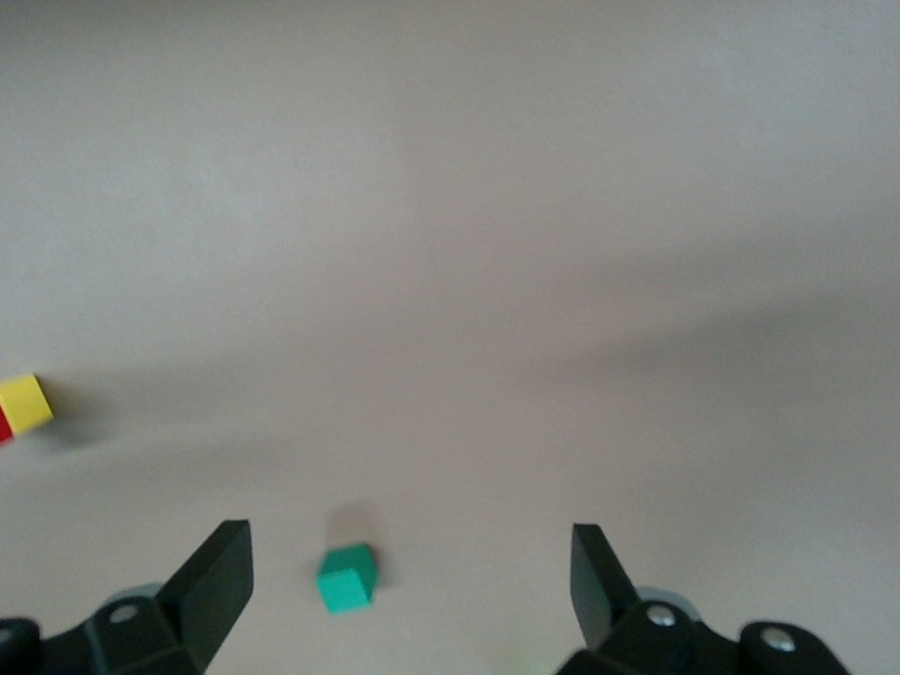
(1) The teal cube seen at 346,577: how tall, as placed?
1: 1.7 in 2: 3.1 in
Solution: 1
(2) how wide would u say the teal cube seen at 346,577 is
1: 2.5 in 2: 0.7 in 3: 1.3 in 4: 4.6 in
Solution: 1
